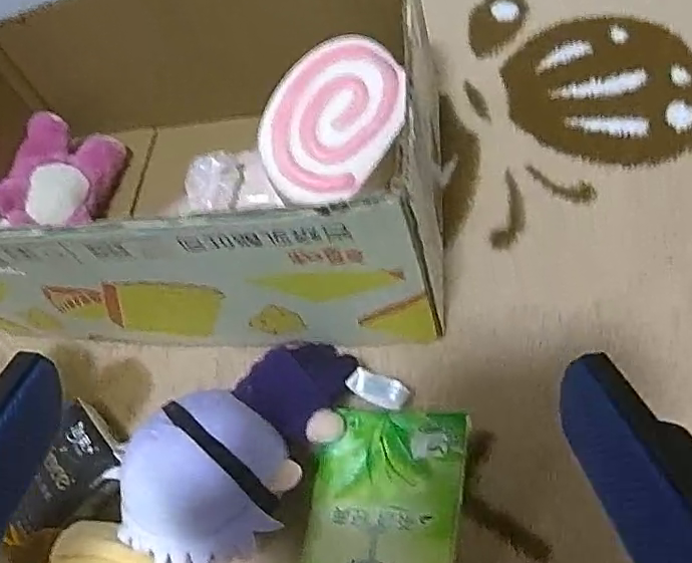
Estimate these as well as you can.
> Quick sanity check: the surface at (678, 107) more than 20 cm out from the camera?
yes
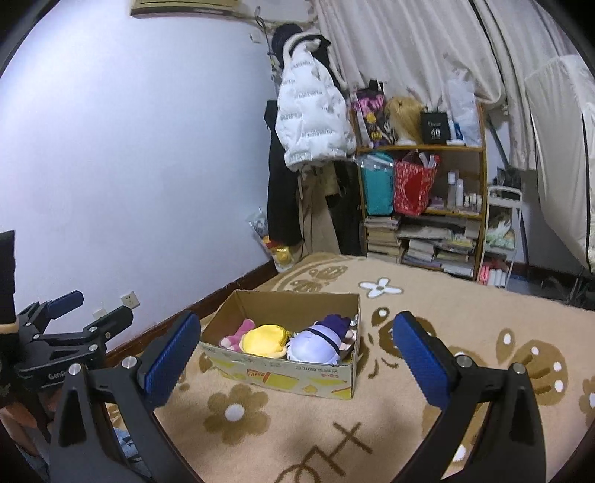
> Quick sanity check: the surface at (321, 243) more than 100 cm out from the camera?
yes
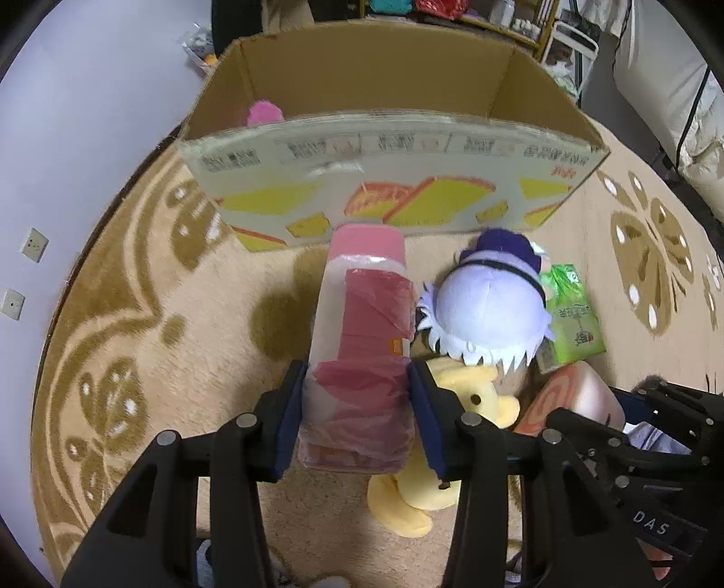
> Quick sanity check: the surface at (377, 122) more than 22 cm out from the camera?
no
